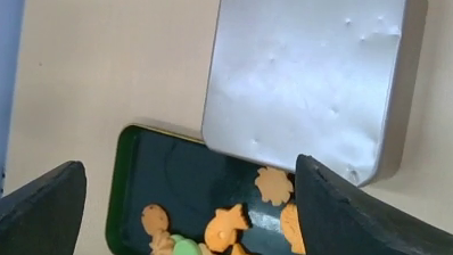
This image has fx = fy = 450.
Lateral offset, tool tip to the dark tray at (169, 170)? Left: 3.9 cm.
How far ahead along the tool axis is the dark tray from the TCP? Around 22.9 cm.
